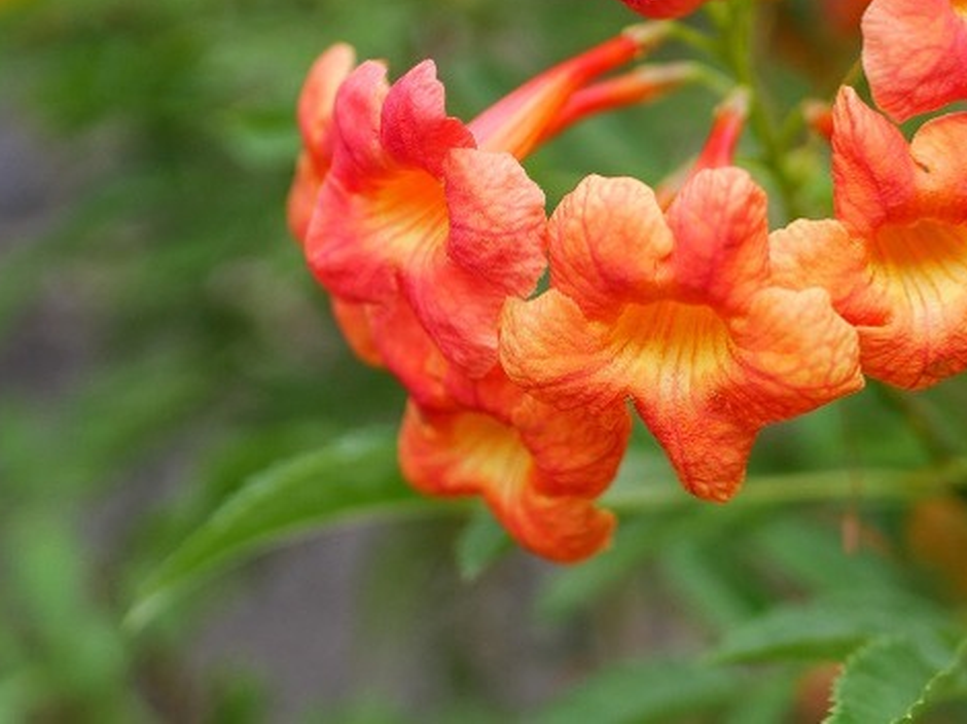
**Question:** Determine the additional camera distance of the serrated green leaf at [282, 513] over the orange trumpet-shaped flower at [677, 323]. (Unit: centimeters) Answer in JSON.
**Answer:** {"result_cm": 5.7}

**Question:** Tell me if the long flower tube at [441, 198] is nearer to the camera than 20 cm. Answer in JSON.
**Answer:** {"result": false}

**Question:** What's the as-the-crow-flies distance from the orange trumpet-shaped flower at [677, 323] to the serrated green leaf at [282, 513] (centimeters)? Answer in JSON.
**Answer:** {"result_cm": 8.3}

**Question:** Judging from the image, how far is the long flower tube at [441, 198] from the spot at [926, 552] (centimeters)? Answer in JSON.
**Answer:** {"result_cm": 17.4}

**Question:** What's the distance to the spot at [727, 212] from the camera position (centimeters)? Answer in JSON.
**Answer:** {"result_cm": 31.2}

**Question:** Calculate the distance from the spot at [782, 278] to the spot at [725, 62]. (Unit: centimeters) Answer in JSON.
**Answer:** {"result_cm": 5.6}

**Question:** Determine whether the spot at [782, 278] is positioned farther from the camera than the spot at [926, 552]. Answer in JSON.
**Answer:** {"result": false}

**Question:** How far is the spot at [725, 62] from where the picture was taken (centimeters)? Answer in JSON.
**Answer:** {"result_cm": 36.4}

